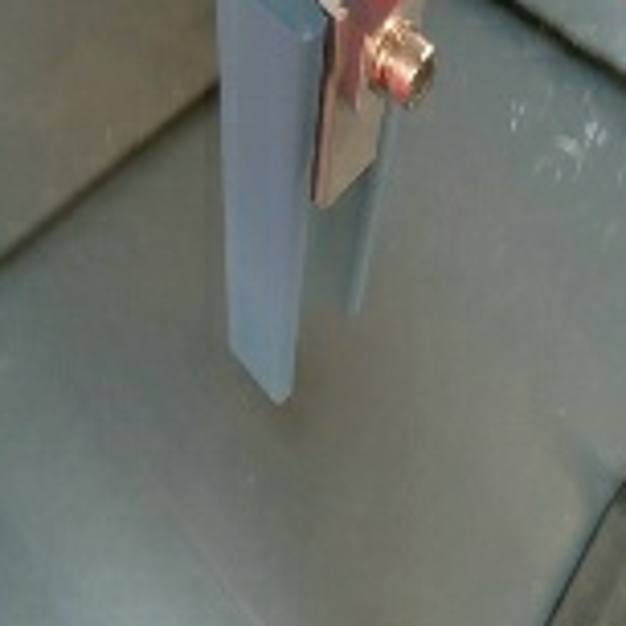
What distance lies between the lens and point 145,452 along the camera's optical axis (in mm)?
223

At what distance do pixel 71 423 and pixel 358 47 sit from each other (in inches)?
6.29

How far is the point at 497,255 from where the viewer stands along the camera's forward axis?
0.881 ft

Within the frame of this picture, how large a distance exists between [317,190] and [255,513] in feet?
0.334

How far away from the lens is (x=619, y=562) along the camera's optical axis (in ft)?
0.695

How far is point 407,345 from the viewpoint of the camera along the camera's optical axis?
0.814ft

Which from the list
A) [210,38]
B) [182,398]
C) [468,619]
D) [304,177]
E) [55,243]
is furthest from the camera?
[210,38]

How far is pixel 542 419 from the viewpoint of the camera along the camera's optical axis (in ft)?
0.783

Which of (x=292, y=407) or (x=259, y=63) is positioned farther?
(x=292, y=407)

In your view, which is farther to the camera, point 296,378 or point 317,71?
point 296,378

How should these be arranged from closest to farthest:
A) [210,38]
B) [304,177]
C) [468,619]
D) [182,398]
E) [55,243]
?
1. [304,177]
2. [468,619]
3. [182,398]
4. [55,243]
5. [210,38]

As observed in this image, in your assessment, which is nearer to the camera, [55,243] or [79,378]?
[79,378]

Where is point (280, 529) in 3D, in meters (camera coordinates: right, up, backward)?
(-0.011, -0.054, -0.216)

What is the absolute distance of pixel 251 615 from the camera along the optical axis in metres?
0.204

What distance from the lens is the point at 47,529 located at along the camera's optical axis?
20.9 cm

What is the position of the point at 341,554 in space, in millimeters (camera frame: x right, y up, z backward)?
(9, -59, -214)

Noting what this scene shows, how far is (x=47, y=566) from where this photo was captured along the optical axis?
0.205 m

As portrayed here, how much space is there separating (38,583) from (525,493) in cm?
16.2

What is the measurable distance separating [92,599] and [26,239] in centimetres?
11.3

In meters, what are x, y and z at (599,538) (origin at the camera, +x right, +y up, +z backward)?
(0.090, -0.053, -0.215)

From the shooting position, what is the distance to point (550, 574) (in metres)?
0.216

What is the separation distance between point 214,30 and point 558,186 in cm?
16.3

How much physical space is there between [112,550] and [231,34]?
13.8cm
